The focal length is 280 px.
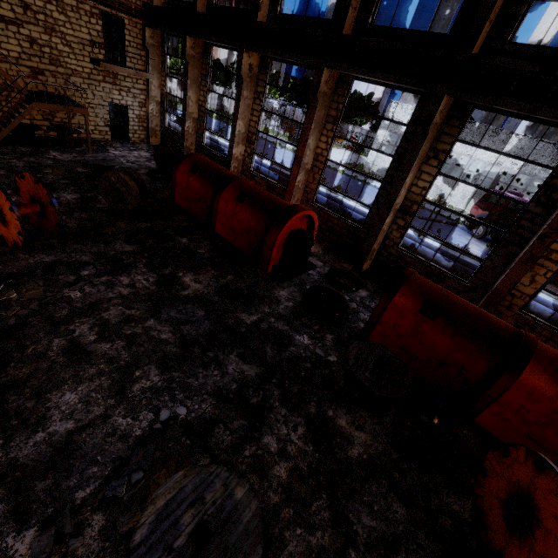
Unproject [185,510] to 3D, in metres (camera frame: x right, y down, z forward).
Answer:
(-1.21, 2.98, 3.60)

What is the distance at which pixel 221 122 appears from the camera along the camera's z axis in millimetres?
40781

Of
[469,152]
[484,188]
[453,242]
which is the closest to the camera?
[484,188]

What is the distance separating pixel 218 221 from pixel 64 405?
7777mm

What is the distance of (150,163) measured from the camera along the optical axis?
54.9ft

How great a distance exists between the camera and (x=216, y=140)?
2278cm

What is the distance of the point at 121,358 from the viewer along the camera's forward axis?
5.89 meters

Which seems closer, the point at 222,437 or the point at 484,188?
the point at 222,437

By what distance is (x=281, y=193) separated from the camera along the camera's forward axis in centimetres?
1452

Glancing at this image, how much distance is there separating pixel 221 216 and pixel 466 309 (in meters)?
8.54

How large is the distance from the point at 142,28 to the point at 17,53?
22.1 ft

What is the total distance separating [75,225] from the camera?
945cm

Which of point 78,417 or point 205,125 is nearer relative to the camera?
point 78,417

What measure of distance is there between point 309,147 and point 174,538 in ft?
41.8

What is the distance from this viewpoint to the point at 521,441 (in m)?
6.20

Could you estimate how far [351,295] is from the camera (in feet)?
34.2

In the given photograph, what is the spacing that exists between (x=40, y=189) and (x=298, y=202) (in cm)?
979

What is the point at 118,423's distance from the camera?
4.90 metres

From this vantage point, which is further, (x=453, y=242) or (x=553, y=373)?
(x=453, y=242)

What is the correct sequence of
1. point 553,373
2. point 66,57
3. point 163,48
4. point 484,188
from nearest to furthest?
point 553,373 < point 484,188 < point 66,57 < point 163,48

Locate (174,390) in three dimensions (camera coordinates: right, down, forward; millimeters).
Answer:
(-2104, 2244, 5633)

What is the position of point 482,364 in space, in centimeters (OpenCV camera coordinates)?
(463, 195, 634)

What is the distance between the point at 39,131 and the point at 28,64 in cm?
309
